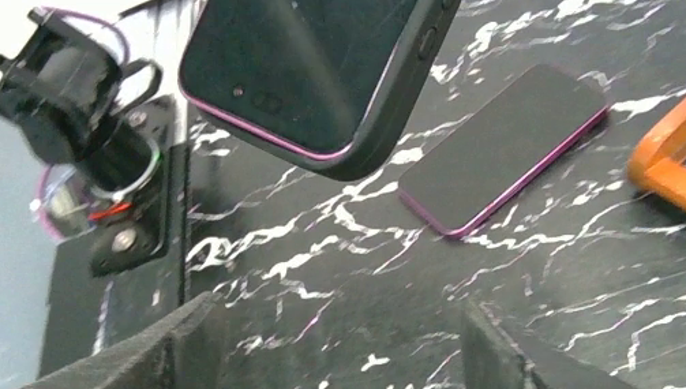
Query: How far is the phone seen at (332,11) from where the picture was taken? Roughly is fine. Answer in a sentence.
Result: The scene depth at the phone seen at (332,11) is 0.14 metres.
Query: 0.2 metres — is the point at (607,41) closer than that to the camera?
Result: No.
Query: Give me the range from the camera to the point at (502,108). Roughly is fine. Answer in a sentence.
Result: Along the camera's viewing axis, the point at (502,108) is 0.42 metres out.
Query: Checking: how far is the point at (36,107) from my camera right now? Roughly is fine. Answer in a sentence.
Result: The scene depth at the point at (36,107) is 0.43 metres.
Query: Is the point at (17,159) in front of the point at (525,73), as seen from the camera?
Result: No.
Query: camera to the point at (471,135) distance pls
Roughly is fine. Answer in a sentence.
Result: The z-distance from the camera to the point at (471,135) is 0.42 metres.
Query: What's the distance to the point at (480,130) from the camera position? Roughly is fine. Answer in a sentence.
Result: Measured from the camera, the point at (480,130) is 0.42 metres away.
